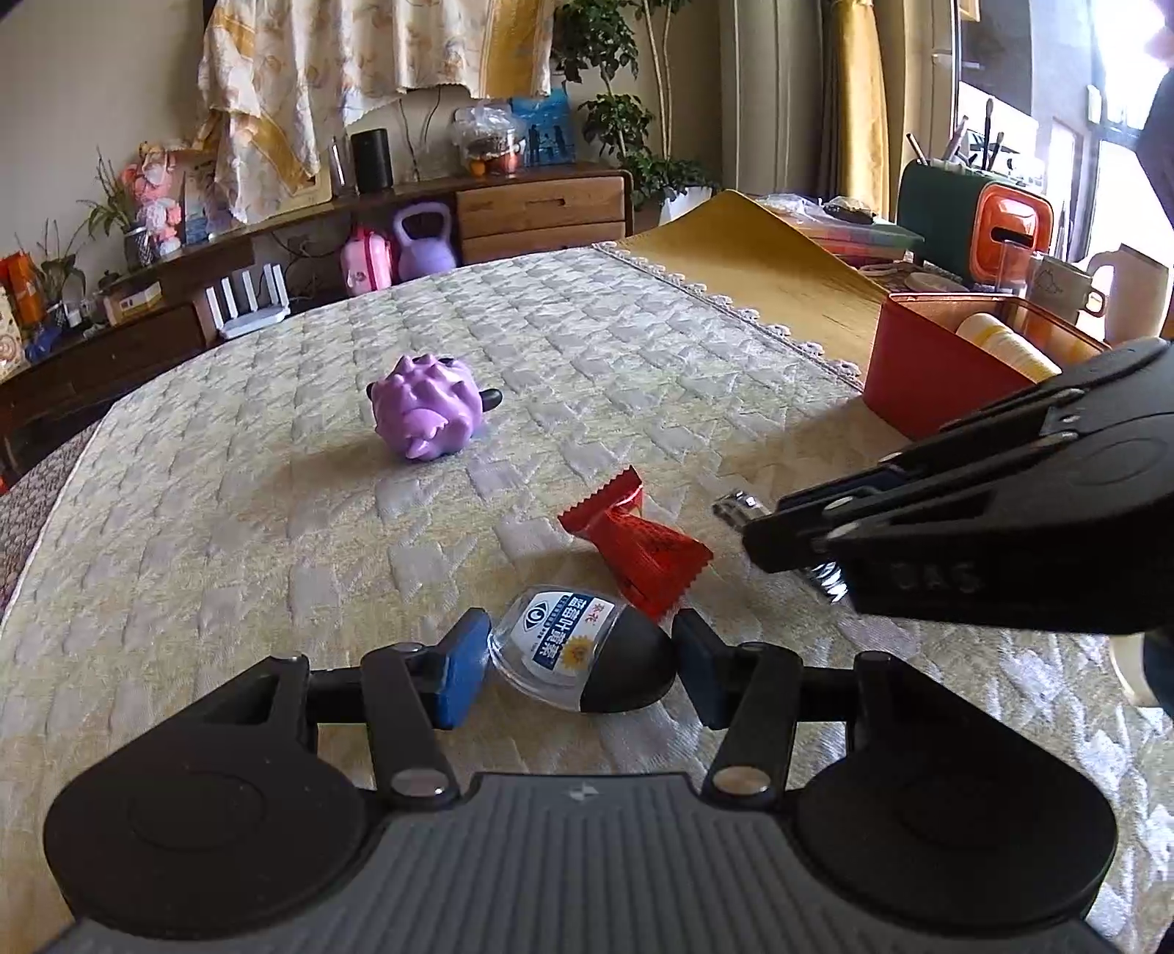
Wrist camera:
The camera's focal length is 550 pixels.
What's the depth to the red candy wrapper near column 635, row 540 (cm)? 18.0
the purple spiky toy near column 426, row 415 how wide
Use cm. 5.1
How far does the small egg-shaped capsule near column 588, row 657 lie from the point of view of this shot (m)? 0.139
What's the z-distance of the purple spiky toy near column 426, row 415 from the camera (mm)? 229
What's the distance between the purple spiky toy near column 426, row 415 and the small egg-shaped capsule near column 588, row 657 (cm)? 13.6
